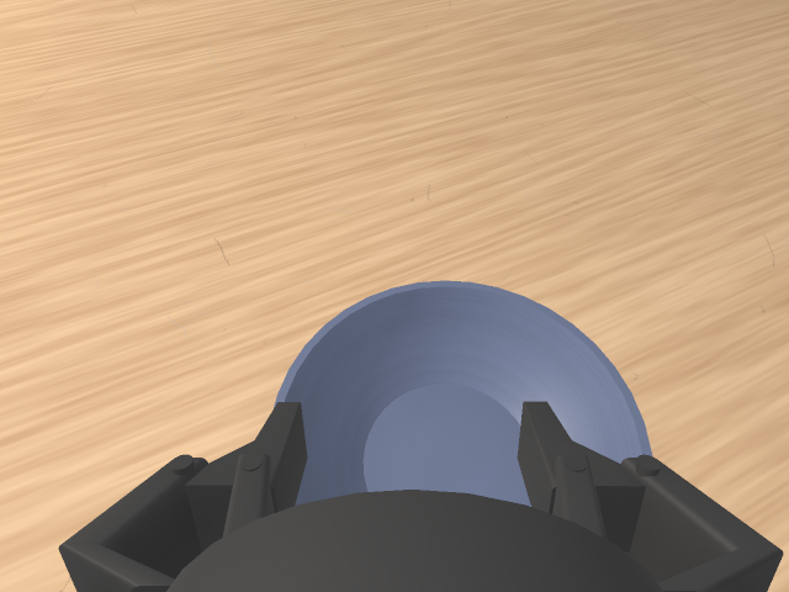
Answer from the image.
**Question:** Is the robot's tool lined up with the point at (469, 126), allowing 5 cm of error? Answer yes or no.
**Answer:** no

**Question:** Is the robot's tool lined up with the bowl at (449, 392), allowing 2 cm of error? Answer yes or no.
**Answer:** no

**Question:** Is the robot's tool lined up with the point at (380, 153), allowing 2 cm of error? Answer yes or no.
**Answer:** no

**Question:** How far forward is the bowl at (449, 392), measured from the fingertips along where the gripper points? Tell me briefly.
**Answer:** Approx. 5.8 cm.

